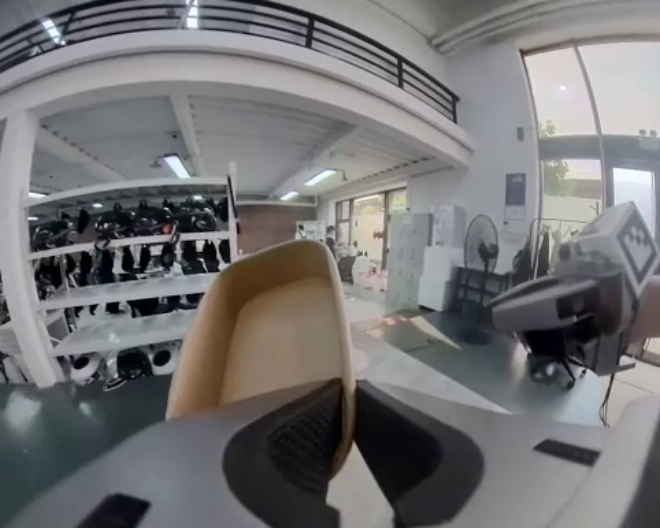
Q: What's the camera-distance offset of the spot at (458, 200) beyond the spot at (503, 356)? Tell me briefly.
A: 1.42 m, approximately.
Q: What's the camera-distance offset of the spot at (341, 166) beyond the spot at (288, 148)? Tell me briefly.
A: 0.93 m, approximately.
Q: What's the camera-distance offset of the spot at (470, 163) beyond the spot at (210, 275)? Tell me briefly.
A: 0.80 m, approximately.
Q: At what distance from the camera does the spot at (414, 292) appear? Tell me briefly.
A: 3.53 m from the camera.
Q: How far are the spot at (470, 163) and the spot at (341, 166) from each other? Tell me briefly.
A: Approximately 2.59 m.
